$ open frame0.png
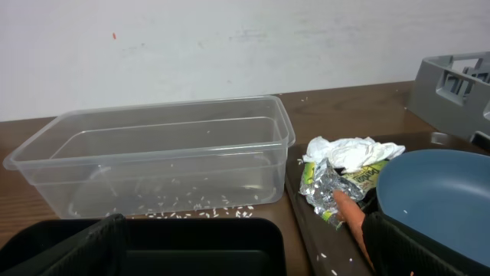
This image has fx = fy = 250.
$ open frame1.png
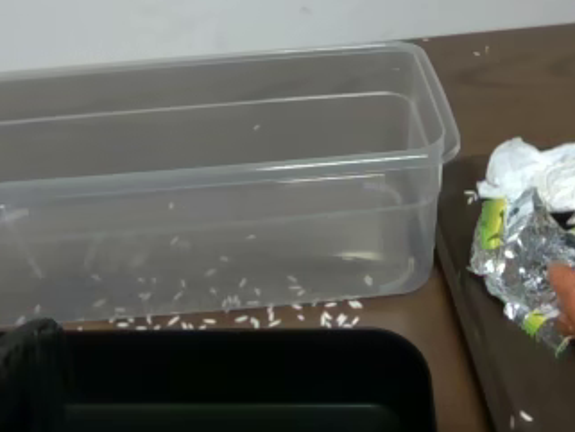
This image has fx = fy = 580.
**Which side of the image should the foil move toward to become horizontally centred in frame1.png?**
left

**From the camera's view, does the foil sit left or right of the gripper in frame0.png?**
right

